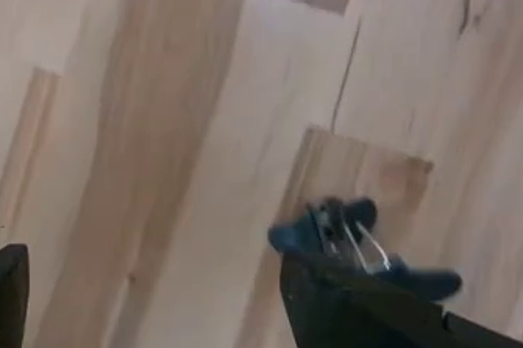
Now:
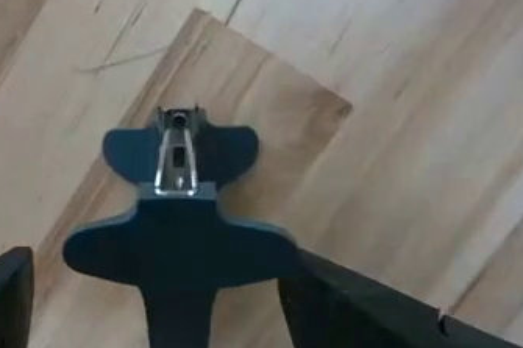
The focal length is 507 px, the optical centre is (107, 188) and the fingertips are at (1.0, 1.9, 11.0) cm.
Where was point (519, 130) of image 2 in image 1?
out of view
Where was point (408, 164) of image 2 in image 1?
[484, 191]
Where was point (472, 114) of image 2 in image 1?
[516, 148]
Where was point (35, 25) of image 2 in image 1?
[197, 165]
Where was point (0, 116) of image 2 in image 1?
[189, 234]
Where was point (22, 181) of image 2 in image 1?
[217, 275]
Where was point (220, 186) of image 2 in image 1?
[360, 242]
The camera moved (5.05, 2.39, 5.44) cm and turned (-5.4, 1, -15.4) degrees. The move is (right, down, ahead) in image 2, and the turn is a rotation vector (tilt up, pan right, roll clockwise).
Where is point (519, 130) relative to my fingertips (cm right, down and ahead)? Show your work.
Same point in image 1: out of view, so can't triangulate
Depth ≈ 11.0 cm
Right of the camera ≈ 9.1 cm
Down from the camera ≈ -1.3 cm
Offset = (right, down, depth) − fingertips = (9.1, -1.3, 11.0) − (1.0, 1.9, 11.0) = (8.1, -3.2, 0.0) cm
Would closing now pinch that exact spot? no
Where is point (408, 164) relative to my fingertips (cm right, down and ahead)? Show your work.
Same point in image 1: (484, 191)
Lens distortion: small
With the camera's turn undone = (484, 191) rotated by (5.4, -1, 15.4) degrees = (461, 241)
Shift in y = 241 − 164 = 77 px
Pixels from centre = 241 − 188 = 53 px
Depth = (focal length × move down − pixels from centre × move ahead) / shift = (507 × 2.39 − 53 × 5.44) / 77 = (1211.73 − 288.32) / 77 = 923.41 / 77 = 12.0 cm
Right of the camera = (x − centre x) × depth / focal length = (408 − 107) × 12.0 / 507 = 7.1 cm
Down from the camera = (y − centre y) × depth / focal length = (164 − 188) × 12.0 / 507 = -0.6 cm
Offset = (right, down, depth) − fingertips = (7.1, -0.6, 12.0) − (1.0, 1.9, 11.0) = (6.1, -2.5, 1.0) cm
Would closing now pinch that exact spot? no
